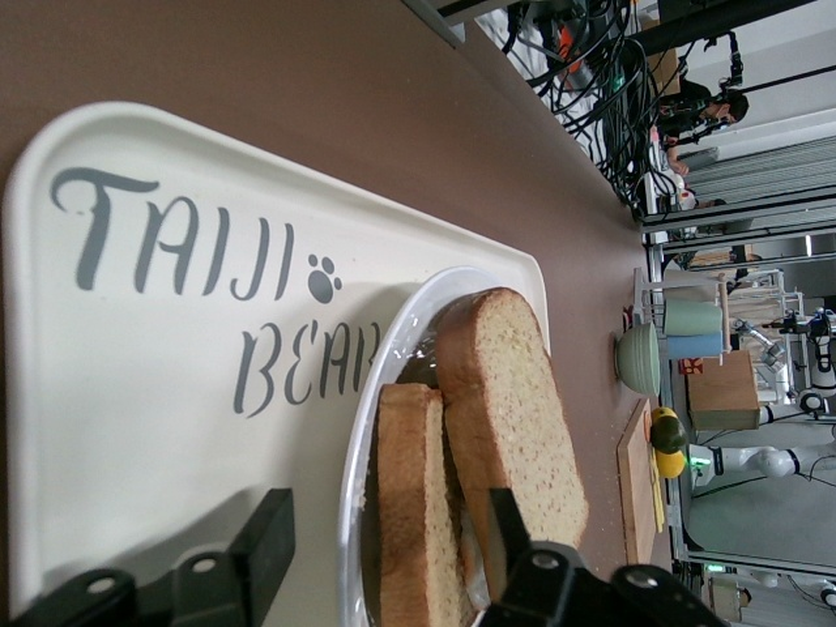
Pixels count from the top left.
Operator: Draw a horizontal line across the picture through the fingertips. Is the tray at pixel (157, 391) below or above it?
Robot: above
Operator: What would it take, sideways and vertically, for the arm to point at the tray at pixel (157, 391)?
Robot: 61 millimetres to the left and 45 millimetres up
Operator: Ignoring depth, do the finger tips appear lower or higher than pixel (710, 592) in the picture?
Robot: higher
